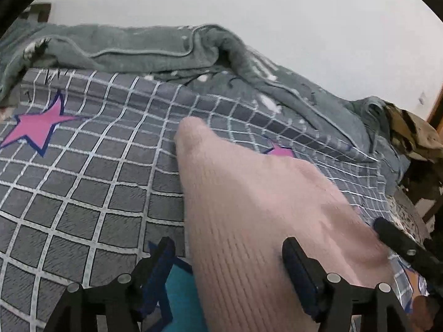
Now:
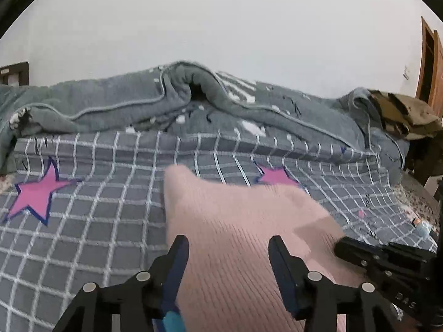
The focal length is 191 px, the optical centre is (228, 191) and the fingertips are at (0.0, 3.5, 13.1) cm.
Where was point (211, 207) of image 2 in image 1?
[225, 164]
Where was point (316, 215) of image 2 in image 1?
[326, 194]
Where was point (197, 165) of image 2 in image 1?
[209, 126]
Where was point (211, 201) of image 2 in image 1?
[226, 159]
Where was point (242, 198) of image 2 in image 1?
[256, 162]
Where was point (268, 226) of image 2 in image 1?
[279, 194]
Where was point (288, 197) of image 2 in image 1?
[300, 170]
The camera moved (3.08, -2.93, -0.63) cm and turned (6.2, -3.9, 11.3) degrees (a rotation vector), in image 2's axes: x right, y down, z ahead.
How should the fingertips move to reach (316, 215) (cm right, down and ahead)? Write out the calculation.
Match in image 1: (326, 194)
Lens distortion: large, but it mostly cancels out here
Without the rotation = (326, 194) rotated by (-6.2, 3.9, -11.3) degrees = (344, 194)
Parallax in x = 344 - 316 = 28 px
Pixels from centre = 344 - 228 = 116 px
Depth = (focal length * move right - pixels from centre * move ahead) / parallax = (191 * 3.08 - 116 * (-0.63)) / 28 = (588.28 - (-73.08)) / 28 = 661.36 / 28 = 23.6 cm
Right of the camera: about 11.7 cm
Down from the camera: about 3.3 cm
Offset = (right, down, depth) - fingertips = (11.7, 3.3, 23.6) - (0.0, 3.5, 13.1) = (11.7, -0.2, 10.5) cm
If I closed now, would that point be between the fingertips? no
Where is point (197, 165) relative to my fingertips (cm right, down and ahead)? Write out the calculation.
Match in image 1: (209, 126)
Lens distortion: small
Without the rotation = (209, 126) rotated by (-6.2, 3.9, -11.3) degrees = (212, 152)
Parallax in x = 212 - 197 = 15 px
Pixels from centre = 212 - 228 = -16 px
Depth = (focal length * move right - pixels from centre * move ahead) / parallax = (191 * 3.08 - (-16) * (-0.63)) / 15 = (588.28 - 10.08) / 15 = 578.2 / 15 = 38.5 cm
Right of the camera: about -6.5 cm
Down from the camera: about -5.3 cm
Offset = (right, down, depth) - fingertips = (-6.5, -5.3, 38.5) - (0.0, 3.5, 13.1) = (-6.5, -8.8, 25.4) cm
If I closed now, would that point be between the fingertips? no
